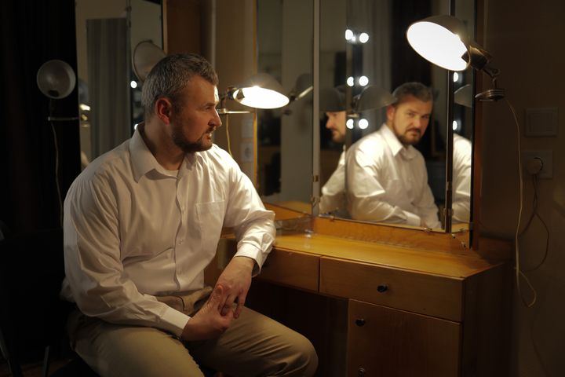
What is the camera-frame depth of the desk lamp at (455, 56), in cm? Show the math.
Edge pixels: (411, 24), (504, 95)
True size across the line of sight ≈ 35.2 cm
Size in the image = √((504 − 411)² + (95 − 24)²) = 117 px
Focal length ≈ 490 px
Distance from the camera = focal length × true size / size in the image = 490 × 35.2 / 117 = 147.4 cm
